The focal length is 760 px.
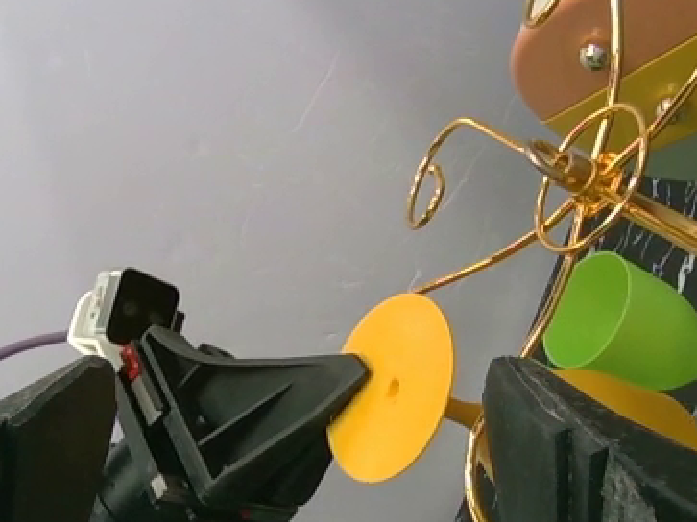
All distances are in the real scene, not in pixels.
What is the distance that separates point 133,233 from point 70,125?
120 millimetres

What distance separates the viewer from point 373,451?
11.19 inches

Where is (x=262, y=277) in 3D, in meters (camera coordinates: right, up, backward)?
(-0.091, -0.018, -0.797)

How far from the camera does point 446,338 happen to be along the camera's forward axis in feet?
0.914

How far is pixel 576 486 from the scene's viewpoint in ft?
0.313

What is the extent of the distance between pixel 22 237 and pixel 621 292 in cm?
54.7

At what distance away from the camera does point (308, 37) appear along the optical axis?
800 millimetres

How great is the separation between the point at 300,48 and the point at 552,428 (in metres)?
0.740

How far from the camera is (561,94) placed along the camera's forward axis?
0.594 meters

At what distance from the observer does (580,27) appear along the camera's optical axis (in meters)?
0.523

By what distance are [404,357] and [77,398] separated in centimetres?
18.3

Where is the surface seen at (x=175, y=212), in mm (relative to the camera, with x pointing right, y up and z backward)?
(-176, 49, -769)

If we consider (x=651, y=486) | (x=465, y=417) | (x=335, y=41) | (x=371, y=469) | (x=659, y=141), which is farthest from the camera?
(x=335, y=41)

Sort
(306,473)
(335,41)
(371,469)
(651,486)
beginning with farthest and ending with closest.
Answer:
1. (335,41)
2. (306,473)
3. (371,469)
4. (651,486)

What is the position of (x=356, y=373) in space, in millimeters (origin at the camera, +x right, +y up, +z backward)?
(3, -46, -305)

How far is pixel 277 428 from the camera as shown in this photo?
315 mm

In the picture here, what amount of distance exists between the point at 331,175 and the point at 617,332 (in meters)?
0.419

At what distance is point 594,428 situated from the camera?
100 millimetres

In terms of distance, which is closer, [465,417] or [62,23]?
[465,417]

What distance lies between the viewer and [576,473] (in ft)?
0.313

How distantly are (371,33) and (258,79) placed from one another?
13.5 cm
